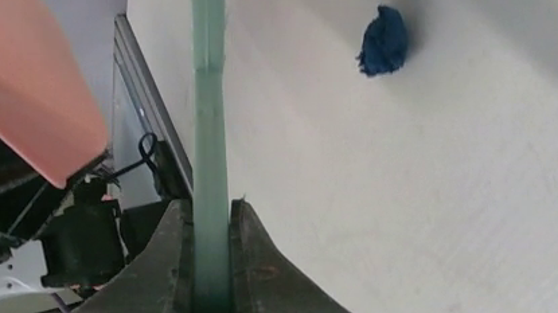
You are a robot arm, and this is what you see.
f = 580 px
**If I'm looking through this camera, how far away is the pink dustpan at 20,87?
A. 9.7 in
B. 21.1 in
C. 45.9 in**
A.

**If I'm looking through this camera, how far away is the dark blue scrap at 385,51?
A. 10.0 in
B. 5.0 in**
A.

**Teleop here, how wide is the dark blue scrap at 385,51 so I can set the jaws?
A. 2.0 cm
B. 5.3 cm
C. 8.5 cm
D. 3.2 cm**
A.

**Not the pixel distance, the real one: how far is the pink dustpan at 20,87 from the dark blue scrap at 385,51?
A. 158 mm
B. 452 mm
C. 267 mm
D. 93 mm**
A.

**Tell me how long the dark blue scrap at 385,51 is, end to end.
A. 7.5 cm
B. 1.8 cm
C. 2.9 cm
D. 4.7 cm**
C.

